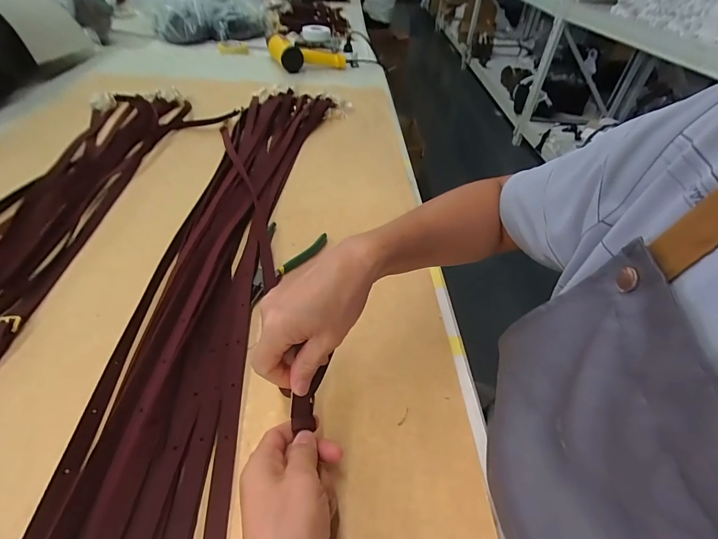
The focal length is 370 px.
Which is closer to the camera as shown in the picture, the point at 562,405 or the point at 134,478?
the point at 562,405

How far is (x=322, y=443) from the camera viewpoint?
30.0cm

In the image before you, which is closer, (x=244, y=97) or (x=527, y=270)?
(x=527, y=270)

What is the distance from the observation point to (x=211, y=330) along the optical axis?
39.4 centimetres

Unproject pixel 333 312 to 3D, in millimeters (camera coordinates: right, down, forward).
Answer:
(-19, 32, 273)

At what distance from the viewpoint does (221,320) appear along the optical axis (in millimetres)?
403

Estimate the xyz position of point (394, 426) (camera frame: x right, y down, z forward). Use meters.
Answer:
(0.033, 0.146, 0.344)

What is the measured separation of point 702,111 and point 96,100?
102.5 centimetres

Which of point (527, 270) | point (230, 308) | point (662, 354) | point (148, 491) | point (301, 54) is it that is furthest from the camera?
point (301, 54)

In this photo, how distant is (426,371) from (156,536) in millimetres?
263

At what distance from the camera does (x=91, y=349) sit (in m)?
0.389

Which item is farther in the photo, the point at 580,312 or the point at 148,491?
the point at 148,491

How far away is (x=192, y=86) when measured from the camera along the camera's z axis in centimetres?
92.5

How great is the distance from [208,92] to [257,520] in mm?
981

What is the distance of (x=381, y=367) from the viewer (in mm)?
384

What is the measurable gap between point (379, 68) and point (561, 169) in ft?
3.513

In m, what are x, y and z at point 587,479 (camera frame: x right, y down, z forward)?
(0.125, 0.115, 0.203)

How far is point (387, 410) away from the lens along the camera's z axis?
354 mm

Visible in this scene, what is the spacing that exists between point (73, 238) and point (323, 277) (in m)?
0.432

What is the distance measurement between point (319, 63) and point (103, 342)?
1.024m

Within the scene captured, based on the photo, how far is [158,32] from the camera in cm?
129.6

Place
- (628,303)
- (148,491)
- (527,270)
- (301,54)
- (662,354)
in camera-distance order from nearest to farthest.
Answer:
(662,354)
(628,303)
(148,491)
(527,270)
(301,54)

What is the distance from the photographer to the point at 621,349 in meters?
0.206
